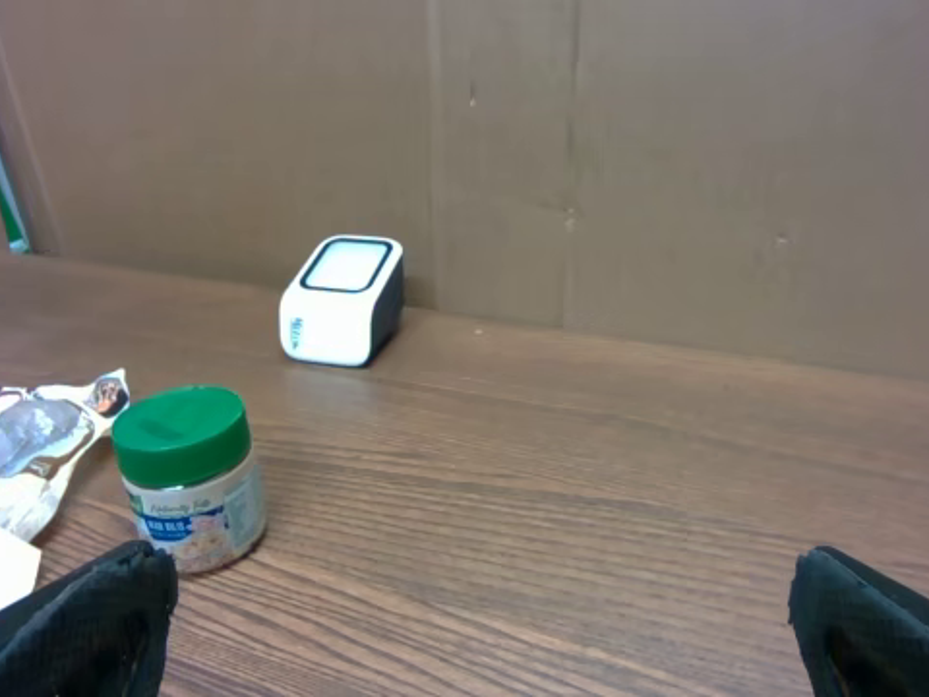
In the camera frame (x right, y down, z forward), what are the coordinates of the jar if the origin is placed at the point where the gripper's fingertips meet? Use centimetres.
[-15.4, 3.2, 21.7]
